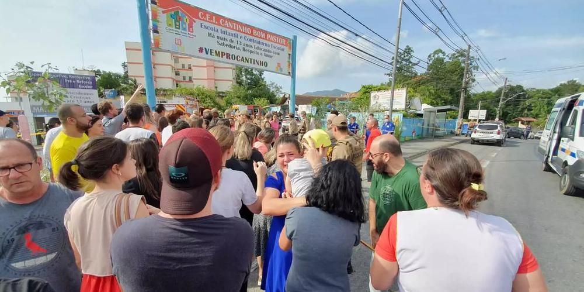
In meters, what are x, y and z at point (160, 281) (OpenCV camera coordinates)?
(-0.49, 0.50, 0.89)

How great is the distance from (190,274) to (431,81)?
153 ft

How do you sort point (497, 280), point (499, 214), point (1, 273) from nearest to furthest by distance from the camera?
point (497, 280) → point (1, 273) → point (499, 214)

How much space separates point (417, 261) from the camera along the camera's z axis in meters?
1.14

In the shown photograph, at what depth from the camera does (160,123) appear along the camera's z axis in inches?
183

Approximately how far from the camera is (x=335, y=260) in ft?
4.62

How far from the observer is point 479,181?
1200 mm

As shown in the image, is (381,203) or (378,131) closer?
(381,203)

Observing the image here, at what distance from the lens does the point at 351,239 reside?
4.72ft

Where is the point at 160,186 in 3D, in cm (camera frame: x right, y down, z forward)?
(-115, 36, 211)

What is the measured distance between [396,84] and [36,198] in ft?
160

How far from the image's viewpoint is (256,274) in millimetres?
2881

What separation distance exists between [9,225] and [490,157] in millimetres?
15036

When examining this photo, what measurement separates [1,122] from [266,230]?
5506 mm

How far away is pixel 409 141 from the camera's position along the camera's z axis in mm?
16828

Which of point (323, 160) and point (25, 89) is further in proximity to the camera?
point (25, 89)

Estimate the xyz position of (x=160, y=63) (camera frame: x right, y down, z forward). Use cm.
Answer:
(-2786, -1742, 5097)

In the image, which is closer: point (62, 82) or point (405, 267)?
point (405, 267)

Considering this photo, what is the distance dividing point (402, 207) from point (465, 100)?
6429 centimetres

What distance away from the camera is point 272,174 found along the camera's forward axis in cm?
222

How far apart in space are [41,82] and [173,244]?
520 cm

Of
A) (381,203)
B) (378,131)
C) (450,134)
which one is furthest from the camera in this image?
(450,134)

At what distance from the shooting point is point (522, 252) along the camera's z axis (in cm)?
110
